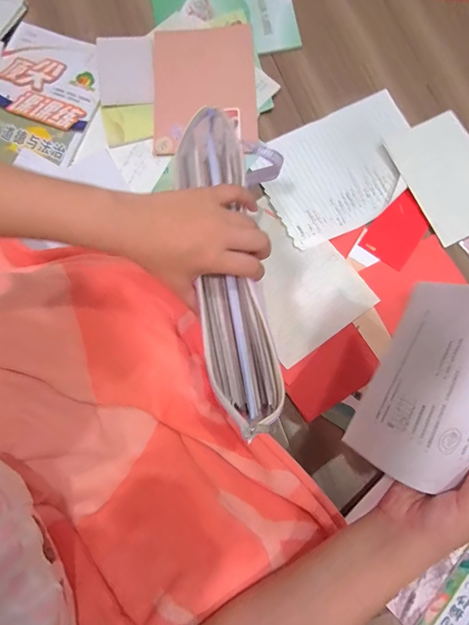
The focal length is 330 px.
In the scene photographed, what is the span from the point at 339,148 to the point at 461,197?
0.219 meters

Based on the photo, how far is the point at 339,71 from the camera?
60.4 cm

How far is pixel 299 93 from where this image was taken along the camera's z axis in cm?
59.5

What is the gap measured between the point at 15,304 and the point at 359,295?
460mm

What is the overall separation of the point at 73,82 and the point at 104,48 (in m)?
0.085

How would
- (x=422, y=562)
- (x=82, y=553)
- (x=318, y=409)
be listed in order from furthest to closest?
(x=318, y=409)
(x=82, y=553)
(x=422, y=562)

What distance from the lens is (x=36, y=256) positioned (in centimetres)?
50.6

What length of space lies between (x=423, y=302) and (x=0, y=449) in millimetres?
449

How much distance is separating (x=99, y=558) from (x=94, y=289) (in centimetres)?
28.7

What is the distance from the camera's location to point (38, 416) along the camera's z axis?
0.332 metres

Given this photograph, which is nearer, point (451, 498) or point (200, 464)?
point (451, 498)

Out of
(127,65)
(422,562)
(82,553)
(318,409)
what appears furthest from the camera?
(127,65)

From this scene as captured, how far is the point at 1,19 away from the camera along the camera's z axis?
2.037 feet

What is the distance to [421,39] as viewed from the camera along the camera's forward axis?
24.64 inches

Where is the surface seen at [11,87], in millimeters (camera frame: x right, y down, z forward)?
(-397, -400, 587)

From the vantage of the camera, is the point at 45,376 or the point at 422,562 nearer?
the point at 422,562

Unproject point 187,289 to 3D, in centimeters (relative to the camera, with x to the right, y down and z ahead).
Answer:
(-4.4, -2.2, 31.2)

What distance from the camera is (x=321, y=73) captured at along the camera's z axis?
0.600 meters

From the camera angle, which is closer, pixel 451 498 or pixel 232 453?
pixel 451 498

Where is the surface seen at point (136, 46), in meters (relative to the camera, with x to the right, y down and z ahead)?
(-0.175, -0.473, 0.587)

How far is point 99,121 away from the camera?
58.2 centimetres

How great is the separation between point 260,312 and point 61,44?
65.5 cm

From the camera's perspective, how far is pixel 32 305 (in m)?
0.377
